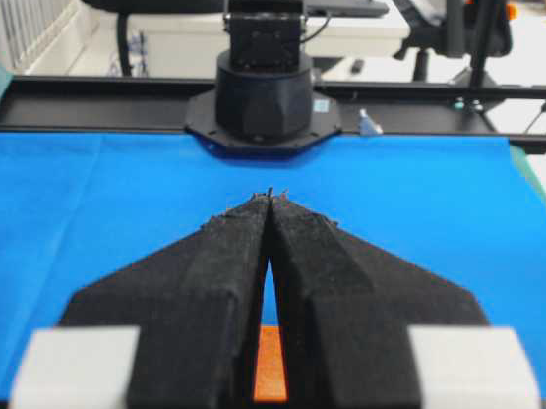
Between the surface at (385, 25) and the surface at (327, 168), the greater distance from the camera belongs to the surface at (385, 25).
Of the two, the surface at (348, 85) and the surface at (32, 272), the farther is the surface at (348, 85).
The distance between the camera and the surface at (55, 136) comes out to 824 mm.
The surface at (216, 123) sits 814 mm from the camera.
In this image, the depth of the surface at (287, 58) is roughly 726 mm.
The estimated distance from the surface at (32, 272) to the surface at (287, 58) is 368 mm.
